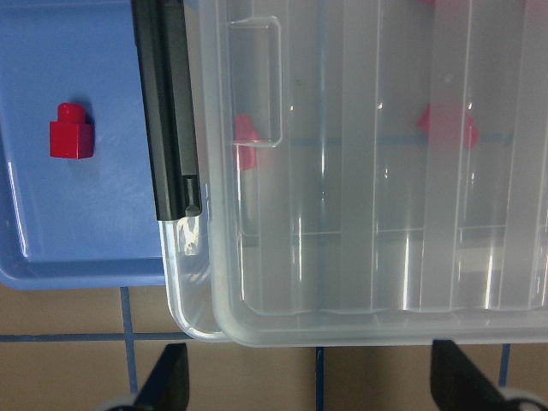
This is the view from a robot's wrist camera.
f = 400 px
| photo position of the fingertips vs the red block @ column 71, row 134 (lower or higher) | Lower |
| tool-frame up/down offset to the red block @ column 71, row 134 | Up by 10.3 centimeters |
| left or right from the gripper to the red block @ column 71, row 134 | Left |
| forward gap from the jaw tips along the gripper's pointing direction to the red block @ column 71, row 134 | 26.4 centimeters |
